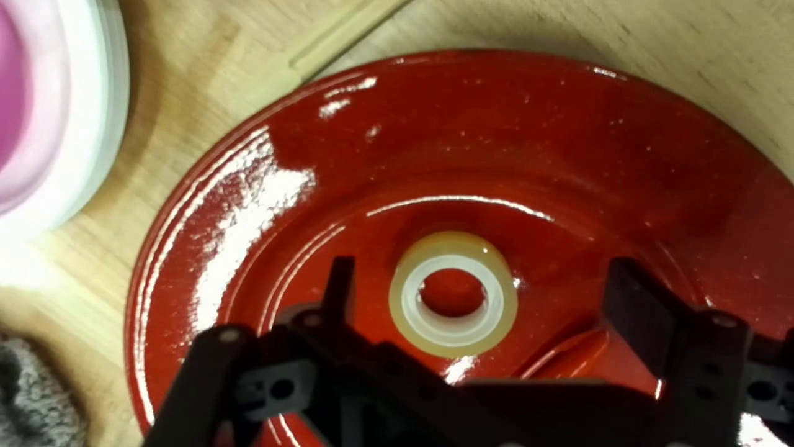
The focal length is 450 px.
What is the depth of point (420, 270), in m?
0.161
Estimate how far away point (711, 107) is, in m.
0.148
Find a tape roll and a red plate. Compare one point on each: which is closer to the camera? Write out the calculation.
Tape roll: at (453, 328), depth ≈ 17.0 cm
Red plate: at (490, 125), depth ≈ 13.9 cm
Compare the depths: 13.9 < 17.0
Answer: red plate
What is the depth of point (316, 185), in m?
0.152
